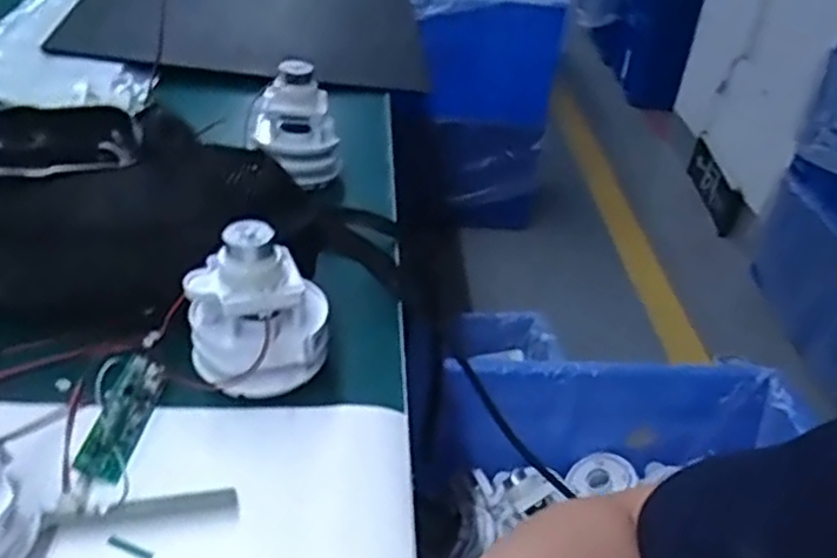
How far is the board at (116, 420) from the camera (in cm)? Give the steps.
Endpoints: (144, 352), (83, 478)
True size: about 6.9 cm
Apparent size = sqrt((144 - 83)^2 + (478 - 352)^2) = 140 px
Focal length: about 770 px
Distance = focal length * true size / apparent size = 770 * 6.9 / 140 = 38.0 cm
